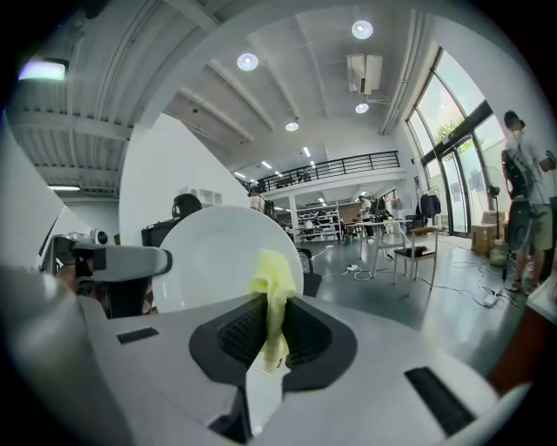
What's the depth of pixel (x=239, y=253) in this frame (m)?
approx. 0.133 m
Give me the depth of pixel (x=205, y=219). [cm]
approx. 12.9 cm
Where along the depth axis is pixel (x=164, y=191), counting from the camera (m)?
approx. 1.722 m
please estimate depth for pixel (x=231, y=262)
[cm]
approx. 13.0 cm
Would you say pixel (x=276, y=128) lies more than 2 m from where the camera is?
yes
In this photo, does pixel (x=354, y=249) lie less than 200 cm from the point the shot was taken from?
no
